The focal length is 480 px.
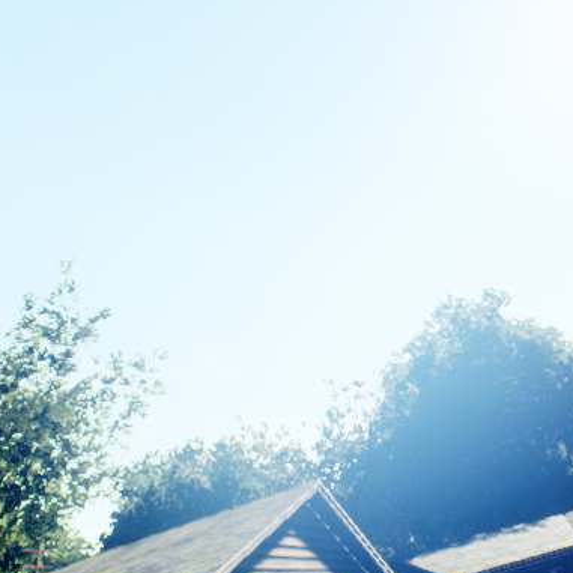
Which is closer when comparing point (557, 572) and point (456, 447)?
point (557, 572)

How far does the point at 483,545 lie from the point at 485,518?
36.3 feet

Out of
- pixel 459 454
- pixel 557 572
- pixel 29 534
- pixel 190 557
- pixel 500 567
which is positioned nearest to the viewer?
pixel 190 557

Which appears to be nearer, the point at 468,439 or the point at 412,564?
the point at 412,564

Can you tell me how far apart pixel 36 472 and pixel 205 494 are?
23396 millimetres

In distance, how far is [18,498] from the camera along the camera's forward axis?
34387mm

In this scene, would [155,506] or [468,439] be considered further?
[155,506]

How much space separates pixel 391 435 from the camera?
45.6 metres

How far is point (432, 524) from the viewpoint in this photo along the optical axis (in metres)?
45.9

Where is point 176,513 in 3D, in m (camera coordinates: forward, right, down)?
(59.64, -12.17, 27.00)

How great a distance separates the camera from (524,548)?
28.0m

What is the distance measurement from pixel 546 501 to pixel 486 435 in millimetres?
7846

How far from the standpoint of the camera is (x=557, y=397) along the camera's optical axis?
168 ft

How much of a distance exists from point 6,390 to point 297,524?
27.4 m

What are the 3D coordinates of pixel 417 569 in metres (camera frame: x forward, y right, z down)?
(29.00, 8.34, 17.69)

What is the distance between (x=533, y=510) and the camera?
137 ft

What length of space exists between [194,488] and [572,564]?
142 ft

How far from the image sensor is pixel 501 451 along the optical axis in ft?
141

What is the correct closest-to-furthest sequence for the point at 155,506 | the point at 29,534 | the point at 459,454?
the point at 29,534 < the point at 459,454 < the point at 155,506

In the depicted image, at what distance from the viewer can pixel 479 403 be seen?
43855mm

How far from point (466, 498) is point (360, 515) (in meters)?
30.8

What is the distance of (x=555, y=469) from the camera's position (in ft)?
132

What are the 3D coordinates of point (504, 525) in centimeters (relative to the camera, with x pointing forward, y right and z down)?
(4050, 1972, 2159)
